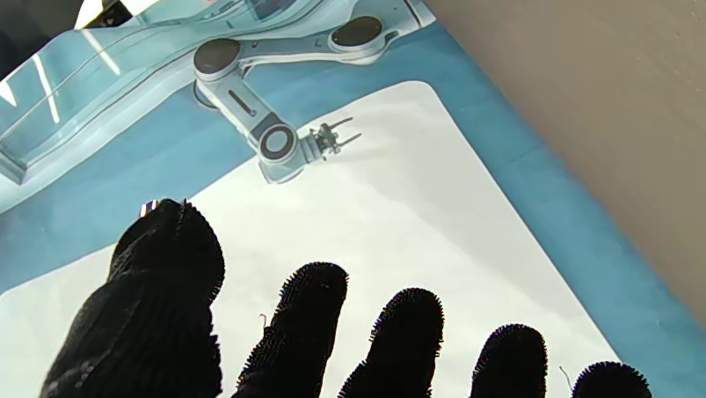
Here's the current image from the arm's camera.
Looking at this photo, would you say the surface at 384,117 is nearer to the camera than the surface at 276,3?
yep
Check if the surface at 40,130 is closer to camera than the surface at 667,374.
nope
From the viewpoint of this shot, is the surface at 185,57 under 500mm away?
nope
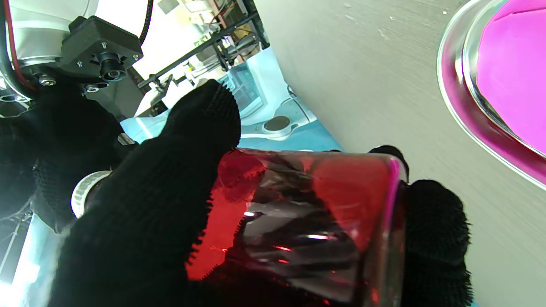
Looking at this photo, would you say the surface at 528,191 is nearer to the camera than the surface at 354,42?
yep
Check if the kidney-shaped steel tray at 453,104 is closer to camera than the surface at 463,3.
nope
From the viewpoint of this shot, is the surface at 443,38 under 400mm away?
yep
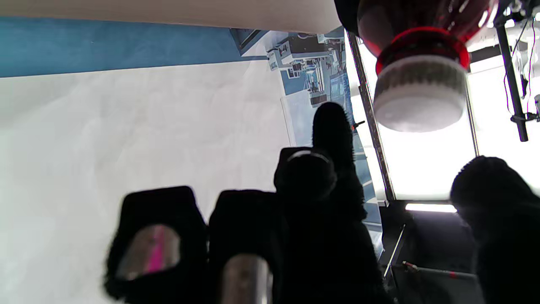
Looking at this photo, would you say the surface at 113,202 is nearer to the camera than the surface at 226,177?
yep
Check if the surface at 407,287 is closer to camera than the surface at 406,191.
yep
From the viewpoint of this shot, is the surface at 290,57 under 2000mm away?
yep
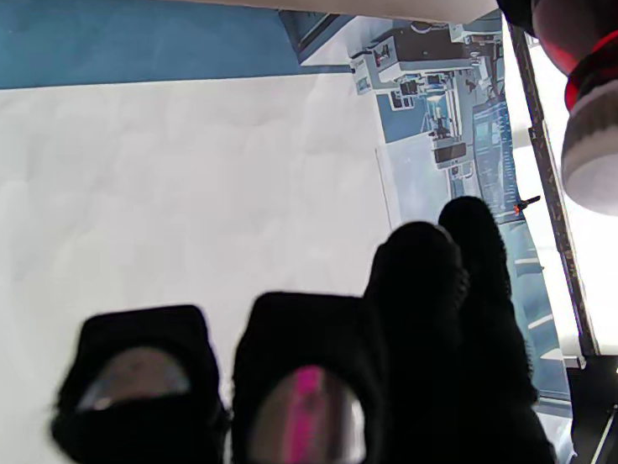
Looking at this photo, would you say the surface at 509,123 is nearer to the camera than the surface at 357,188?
nope
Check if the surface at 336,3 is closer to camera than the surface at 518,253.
yep
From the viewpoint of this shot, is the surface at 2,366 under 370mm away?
nope
